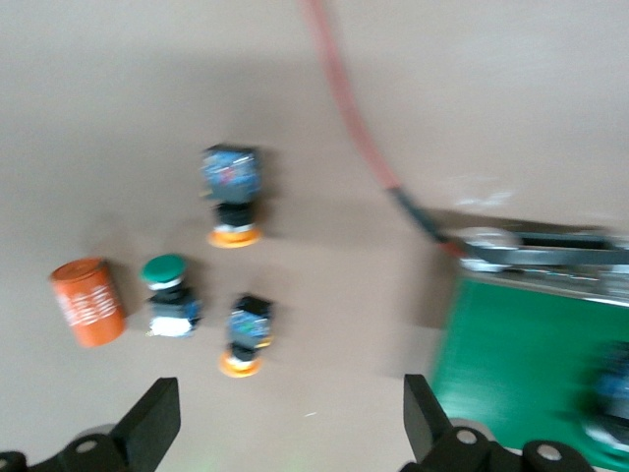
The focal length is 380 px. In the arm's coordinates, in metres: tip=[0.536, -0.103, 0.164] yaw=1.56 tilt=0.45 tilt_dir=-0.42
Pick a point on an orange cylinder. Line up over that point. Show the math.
Orange cylinder: at (82, 282)
Spot straight below the gripper: (344, 214)
Gap right in the image ≈ -0.241 m
Gap up in the image ≈ -0.069 m
Image right, in the arm's axes = (cos(yaw), sin(yaw)) = (cos(1.56), sin(1.56)) = (0.011, 1.000)
Image up, in the arm's axes = (-sin(yaw), cos(yaw)) = (-1.000, 0.011)
Move = gap right × image right + gap up × image up = -0.241 × (0.011, 1.000) + (-0.069) × (-1.000, 0.011) = (0.066, -0.242) m
Target = tip + move = (0.536, -0.103) + (0.066, -0.242) = (0.602, -0.345) m
Distance to move = √(0.066² + (-0.242)²) = 0.251 m
Lined up before the move (within 0.02 m)? 0.251 ≥ 0.02, so no
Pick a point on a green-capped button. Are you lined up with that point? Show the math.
Green-capped button: at (162, 269)
Spot straight below the gripper: (344, 214)
Gap right in the image ≈ -0.161 m
Gap up in the image ≈ -0.054 m
Image right, in the arm's axes = (cos(yaw), sin(yaw)) = (cos(1.56), sin(1.56)) = (0.011, 1.000)
Image up, in the arm's axes = (-sin(yaw), cos(yaw)) = (-1.000, 0.011)
Move = gap right × image right + gap up × image up = -0.161 × (0.011, 1.000) + (-0.054) × (-1.000, 0.011) = (0.052, -0.162) m
Target = tip + move = (0.536, -0.103) + (0.052, -0.162) = (0.588, -0.265) m
Distance to move = √(0.052² + (-0.162)²) = 0.170 m
Lined up (within 0.02 m)? 0.170 ≥ 0.02, so no
